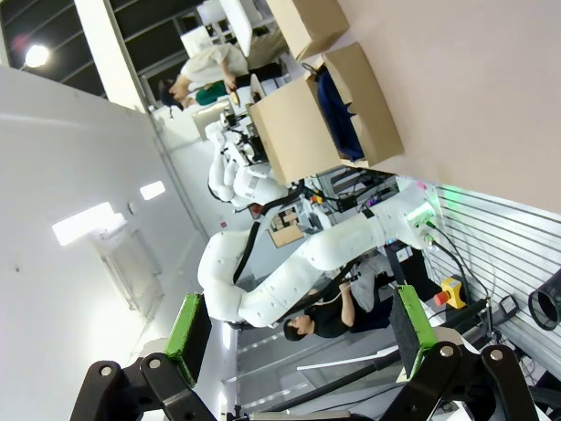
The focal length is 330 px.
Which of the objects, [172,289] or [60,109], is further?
[172,289]

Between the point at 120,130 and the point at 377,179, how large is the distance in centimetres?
363.3

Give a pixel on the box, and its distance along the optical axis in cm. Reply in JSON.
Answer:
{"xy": [356, 122], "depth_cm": 62.2}

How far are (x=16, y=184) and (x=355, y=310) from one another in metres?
3.076

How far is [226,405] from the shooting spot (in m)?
3.627

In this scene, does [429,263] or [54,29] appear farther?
[54,29]

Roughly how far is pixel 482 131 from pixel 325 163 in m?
0.514

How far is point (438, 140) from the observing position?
502mm

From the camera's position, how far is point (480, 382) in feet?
0.268

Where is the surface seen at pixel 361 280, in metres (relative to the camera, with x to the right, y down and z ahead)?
(0.696, 0.604, 2.769)

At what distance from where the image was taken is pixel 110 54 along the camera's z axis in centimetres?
514.9

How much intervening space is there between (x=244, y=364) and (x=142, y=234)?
236.7 cm

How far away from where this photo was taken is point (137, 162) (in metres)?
4.484

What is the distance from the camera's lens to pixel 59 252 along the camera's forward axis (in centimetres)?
213.7

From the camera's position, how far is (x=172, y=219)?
481.7 cm

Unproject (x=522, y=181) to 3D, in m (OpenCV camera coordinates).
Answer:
(0.304, -0.038, 0.340)

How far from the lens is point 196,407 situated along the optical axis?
7.7 cm

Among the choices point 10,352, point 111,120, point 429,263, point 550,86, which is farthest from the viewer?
point 111,120
